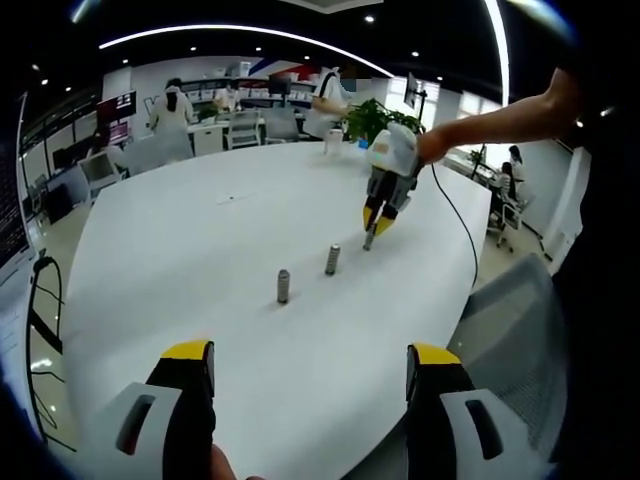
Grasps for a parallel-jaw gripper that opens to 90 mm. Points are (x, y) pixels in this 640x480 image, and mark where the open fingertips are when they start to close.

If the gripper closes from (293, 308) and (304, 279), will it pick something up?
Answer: No

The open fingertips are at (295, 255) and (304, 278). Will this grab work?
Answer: No

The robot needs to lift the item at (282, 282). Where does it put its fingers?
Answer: [[273, 287], [293, 290]]

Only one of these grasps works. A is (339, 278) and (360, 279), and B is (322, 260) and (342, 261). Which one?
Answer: B

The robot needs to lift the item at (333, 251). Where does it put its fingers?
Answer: [[321, 262], [342, 260]]

